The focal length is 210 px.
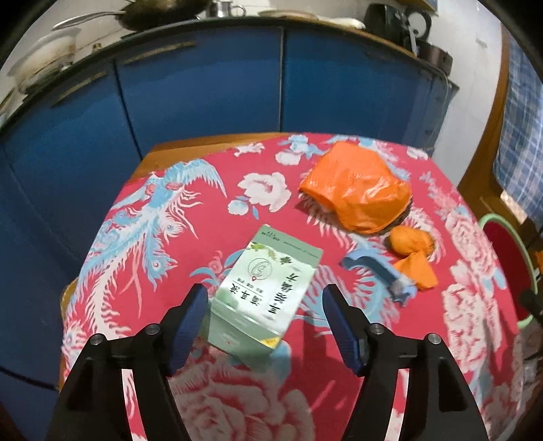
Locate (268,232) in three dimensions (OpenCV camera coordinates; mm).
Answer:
(1, 0, 170)

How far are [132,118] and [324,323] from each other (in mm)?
509

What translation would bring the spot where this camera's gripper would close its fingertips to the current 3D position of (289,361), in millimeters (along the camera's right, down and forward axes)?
(17, 59, 1)

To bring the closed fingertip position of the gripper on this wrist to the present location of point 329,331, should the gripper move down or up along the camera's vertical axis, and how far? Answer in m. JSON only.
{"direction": "down", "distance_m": 0.042}

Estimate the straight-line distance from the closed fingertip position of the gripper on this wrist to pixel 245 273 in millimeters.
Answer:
24

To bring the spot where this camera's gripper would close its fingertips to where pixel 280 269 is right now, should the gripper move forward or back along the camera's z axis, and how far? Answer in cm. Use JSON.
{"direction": "forward", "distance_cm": 2.0}

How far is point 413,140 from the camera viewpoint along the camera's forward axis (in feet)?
2.80

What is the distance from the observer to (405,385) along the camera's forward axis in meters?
0.11

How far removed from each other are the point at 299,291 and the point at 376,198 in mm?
119

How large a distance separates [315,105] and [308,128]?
0.254ft

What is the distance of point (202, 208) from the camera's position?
228mm

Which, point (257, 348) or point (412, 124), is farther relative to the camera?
point (412, 124)

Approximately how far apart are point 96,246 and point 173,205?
0.378ft

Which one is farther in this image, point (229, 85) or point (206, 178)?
point (229, 85)

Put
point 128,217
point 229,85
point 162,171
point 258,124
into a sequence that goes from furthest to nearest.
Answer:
1. point 258,124
2. point 229,85
3. point 162,171
4. point 128,217

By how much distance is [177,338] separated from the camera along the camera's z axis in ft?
0.24

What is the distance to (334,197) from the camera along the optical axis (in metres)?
0.19

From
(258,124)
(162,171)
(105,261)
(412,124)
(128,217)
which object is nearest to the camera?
(105,261)

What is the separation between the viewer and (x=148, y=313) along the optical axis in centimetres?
15.1

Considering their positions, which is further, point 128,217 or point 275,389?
point 128,217

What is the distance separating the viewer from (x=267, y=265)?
0.501 ft

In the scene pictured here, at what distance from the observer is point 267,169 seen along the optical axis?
273 mm

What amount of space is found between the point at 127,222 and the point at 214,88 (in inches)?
14.18

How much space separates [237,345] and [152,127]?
474mm

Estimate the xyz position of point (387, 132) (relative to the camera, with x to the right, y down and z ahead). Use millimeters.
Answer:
(530, -436, 735)

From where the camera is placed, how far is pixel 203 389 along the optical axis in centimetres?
11.5

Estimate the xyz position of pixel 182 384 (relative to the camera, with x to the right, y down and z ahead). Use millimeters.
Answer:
(-63, 114, 116)
